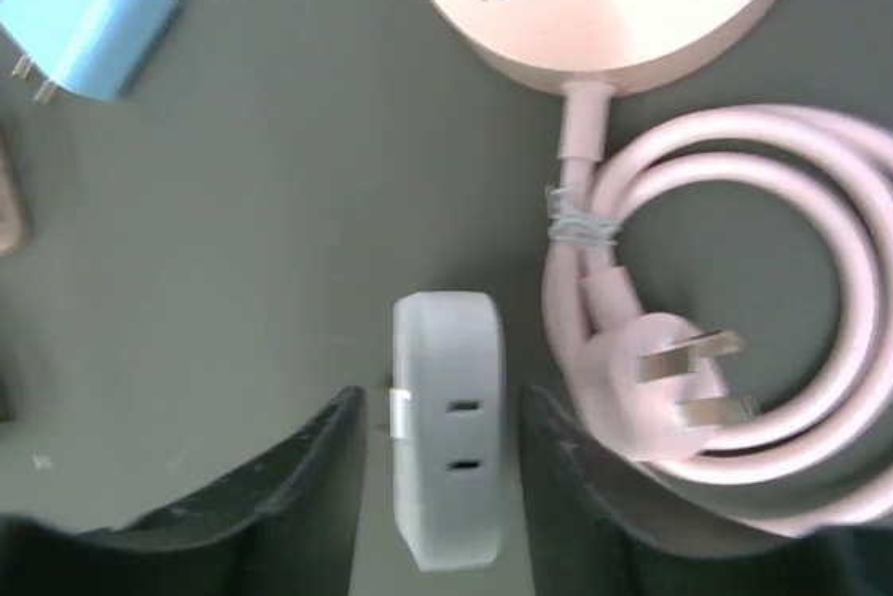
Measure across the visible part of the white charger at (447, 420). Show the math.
True size ≈ 6.6 cm
Edge pixels: (447, 292), (447, 571)
Size in the image = 571 - 292 = 279 px
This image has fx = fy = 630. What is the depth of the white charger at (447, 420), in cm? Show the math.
Distance from the camera = focal length × true size / size in the image = 630 × 6.6 / 279 = 14.9 cm
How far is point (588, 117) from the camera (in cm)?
15.9
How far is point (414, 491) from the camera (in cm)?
14.6
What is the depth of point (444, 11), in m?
0.15
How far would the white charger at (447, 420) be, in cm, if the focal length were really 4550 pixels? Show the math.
Distance from the camera = focal length × true size / size in the image = 4550 × 6.6 / 279 = 107.6 cm
